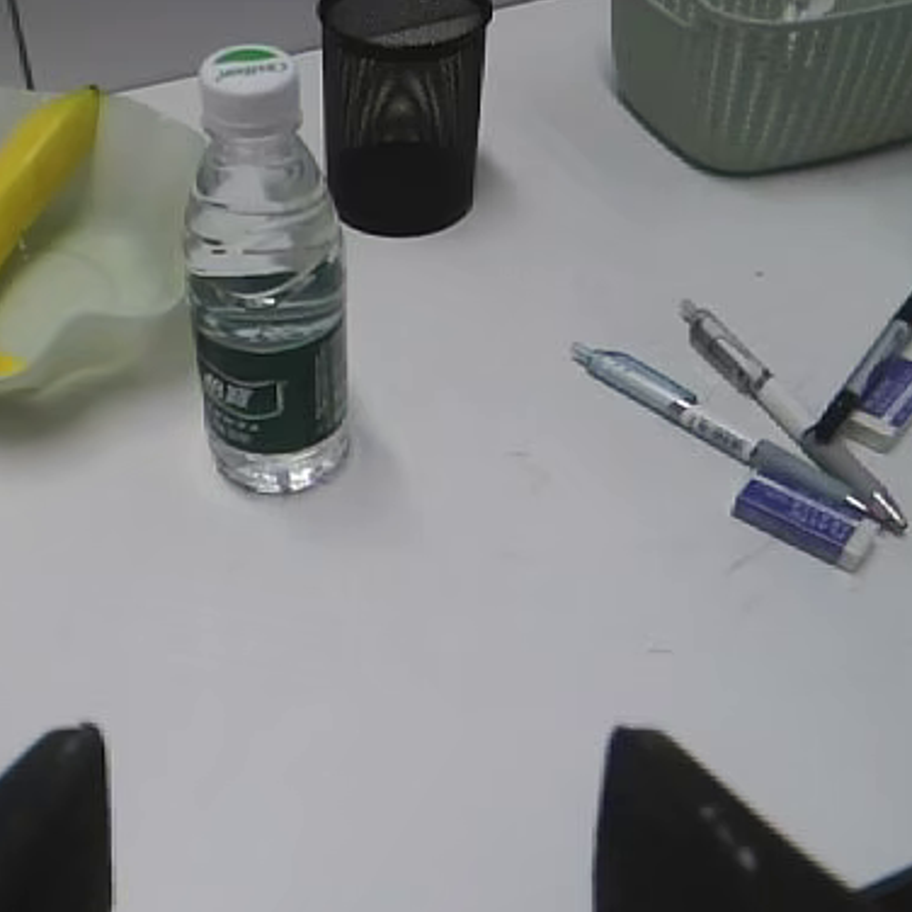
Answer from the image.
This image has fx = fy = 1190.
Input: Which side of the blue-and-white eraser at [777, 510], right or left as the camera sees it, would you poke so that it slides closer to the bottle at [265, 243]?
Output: right
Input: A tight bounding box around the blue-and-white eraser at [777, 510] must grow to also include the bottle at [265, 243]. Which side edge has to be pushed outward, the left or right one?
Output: left
